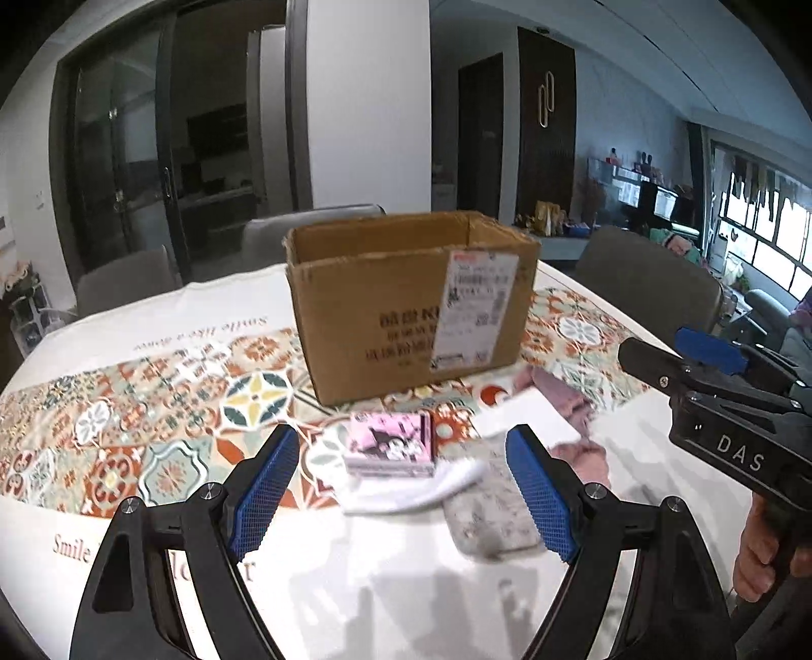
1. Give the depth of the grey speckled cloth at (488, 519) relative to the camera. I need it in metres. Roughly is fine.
It's 0.18 metres away.
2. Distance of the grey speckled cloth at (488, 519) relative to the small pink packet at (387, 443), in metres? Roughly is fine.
Roughly 0.10 metres.
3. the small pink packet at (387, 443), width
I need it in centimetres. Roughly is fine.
Around 7 centimetres across.
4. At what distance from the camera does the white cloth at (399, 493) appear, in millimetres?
Somewhere near 222 millimetres.
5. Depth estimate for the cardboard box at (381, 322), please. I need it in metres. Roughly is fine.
Depth: 0.27 metres.
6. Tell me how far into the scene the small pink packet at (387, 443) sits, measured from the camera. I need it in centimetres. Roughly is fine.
It's 24 centimetres away.
